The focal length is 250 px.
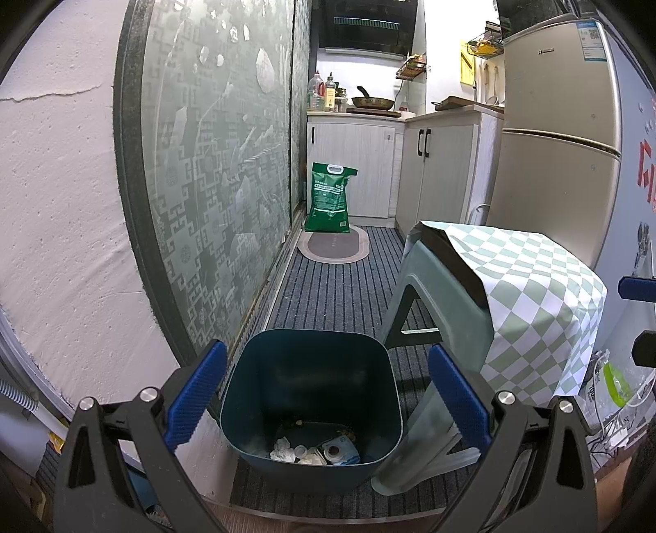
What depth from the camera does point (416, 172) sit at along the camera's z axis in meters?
1.13

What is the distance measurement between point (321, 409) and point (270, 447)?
14.1cm

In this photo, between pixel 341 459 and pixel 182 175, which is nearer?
pixel 182 175

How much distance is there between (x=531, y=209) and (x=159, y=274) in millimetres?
712

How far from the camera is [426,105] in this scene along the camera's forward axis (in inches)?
47.23

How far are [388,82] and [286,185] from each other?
1.37 metres

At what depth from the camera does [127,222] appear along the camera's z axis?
181mm

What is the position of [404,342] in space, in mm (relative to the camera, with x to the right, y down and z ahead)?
(191, 172, 577)

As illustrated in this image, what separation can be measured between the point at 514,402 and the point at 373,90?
6.877 feet

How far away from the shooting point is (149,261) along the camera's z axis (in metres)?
0.23

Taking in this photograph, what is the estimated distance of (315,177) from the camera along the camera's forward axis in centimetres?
140.7

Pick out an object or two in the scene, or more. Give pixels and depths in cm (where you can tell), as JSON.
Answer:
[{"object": "green bag", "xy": [330, 197], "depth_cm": 143.2}, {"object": "dark teal trash bin", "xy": [312, 369], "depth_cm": 42.9}, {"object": "fridge", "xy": [554, 156]}, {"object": "frosted sliding door", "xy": [222, 185], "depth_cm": 42.9}, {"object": "green-checked cloth", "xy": [529, 295], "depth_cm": 20.0}]

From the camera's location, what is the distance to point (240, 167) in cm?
50.5

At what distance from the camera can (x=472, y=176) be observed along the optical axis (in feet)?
2.04

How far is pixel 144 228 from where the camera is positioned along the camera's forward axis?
22.1cm

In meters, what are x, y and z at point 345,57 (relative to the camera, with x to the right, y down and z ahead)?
(0.151, -1.658, 1.415)

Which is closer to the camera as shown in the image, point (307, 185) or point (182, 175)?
point (182, 175)

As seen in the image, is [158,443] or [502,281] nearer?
[158,443]
